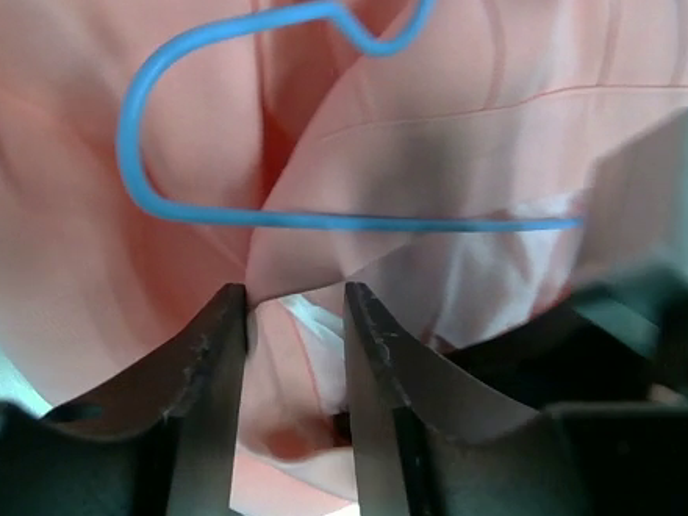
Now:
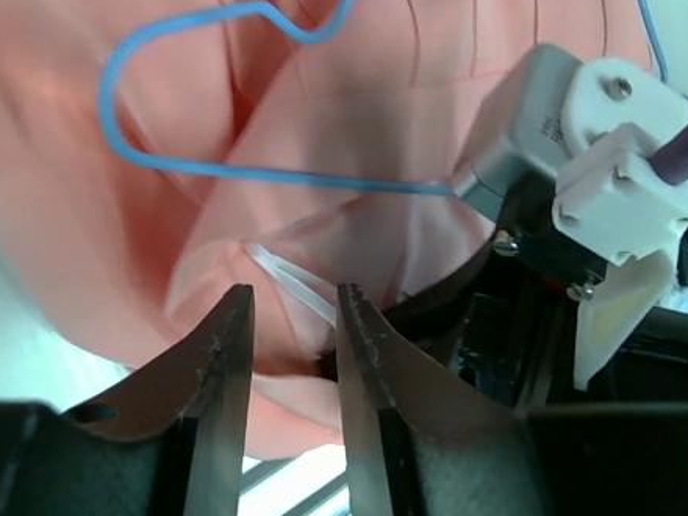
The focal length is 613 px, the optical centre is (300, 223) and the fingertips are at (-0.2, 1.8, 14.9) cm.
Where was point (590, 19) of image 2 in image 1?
[666, 31]
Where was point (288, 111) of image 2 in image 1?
[343, 138]
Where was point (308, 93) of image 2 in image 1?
[368, 115]
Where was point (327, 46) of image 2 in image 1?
[396, 59]
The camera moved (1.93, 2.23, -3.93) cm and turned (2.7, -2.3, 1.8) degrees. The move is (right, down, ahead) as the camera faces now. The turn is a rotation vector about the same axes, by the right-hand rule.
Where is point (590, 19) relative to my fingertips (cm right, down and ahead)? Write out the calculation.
Match in image 1: (666, 31)
Lens distortion: small
With the camera's turn undone = (666, 31) rotated by (-2.7, 2.3, -1.8) degrees = (689, 46)
Parallax in x = 689 − 590 = 99 px
Pixels from centre = 689 − 300 = 389 px
Depth = (focal length × move right − pixels from centre × move ahead) ÷ parallax = (613 × 1.93 − 389 × (-3.93)) ÷ 99 = (1183.09 − (-1528.77)) ÷ 99 = 2711.86 ÷ 99 = 27.4 cm
Right of the camera ≈ 13.1 cm
Down from the camera ≈ -9.2 cm
Offset = (right, down, depth) − fingertips = (13.1, -9.2, 27.4) − (-0.2, 1.8, 14.9) = (13.3, -11.0, 12.5) cm
If I closed now, would that point be between the fingertips? no
